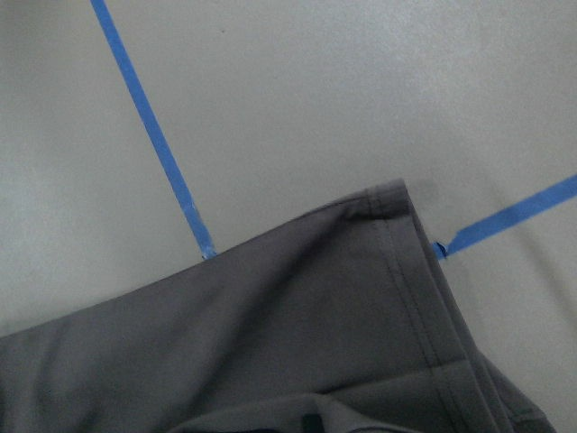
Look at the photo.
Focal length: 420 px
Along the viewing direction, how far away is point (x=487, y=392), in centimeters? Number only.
21.6
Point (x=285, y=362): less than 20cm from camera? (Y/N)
N
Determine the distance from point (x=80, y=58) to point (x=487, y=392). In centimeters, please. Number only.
34.4
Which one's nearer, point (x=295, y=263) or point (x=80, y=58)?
point (x=295, y=263)
